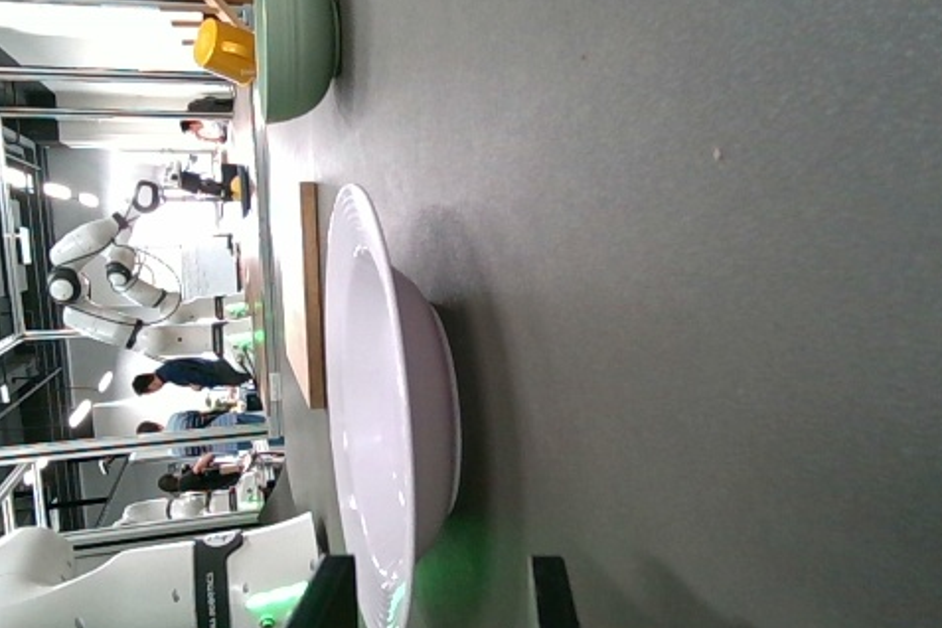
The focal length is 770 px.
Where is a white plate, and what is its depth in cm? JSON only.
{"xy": [384, 449], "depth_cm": 41.4}
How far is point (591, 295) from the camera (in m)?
0.199
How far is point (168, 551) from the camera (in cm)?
86.5
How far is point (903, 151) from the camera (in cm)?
10.5
